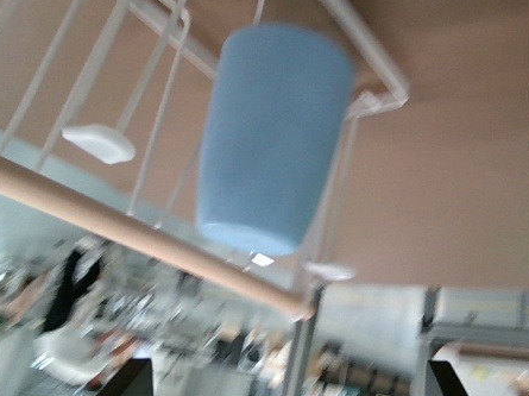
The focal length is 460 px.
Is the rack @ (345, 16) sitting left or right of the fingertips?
right
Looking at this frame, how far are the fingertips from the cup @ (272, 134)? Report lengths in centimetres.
10.5 centimetres
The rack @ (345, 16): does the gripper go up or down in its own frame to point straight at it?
up
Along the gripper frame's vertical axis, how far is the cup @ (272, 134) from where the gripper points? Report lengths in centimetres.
up 8.5 centimetres
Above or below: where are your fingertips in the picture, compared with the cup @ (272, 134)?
below
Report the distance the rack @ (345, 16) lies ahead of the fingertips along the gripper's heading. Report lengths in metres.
0.140 metres
